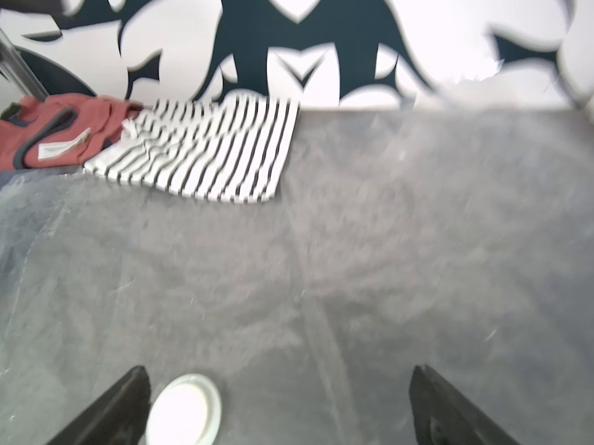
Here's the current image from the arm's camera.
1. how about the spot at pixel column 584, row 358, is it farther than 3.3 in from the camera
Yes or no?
yes
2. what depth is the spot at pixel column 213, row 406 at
about 8.3 in
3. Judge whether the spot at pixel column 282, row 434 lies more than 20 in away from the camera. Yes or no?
no
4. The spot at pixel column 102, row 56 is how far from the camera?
about 19.5 in
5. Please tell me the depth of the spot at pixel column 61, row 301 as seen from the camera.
about 11.4 in
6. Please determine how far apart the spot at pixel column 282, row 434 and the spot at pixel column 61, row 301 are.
about 10.3 in
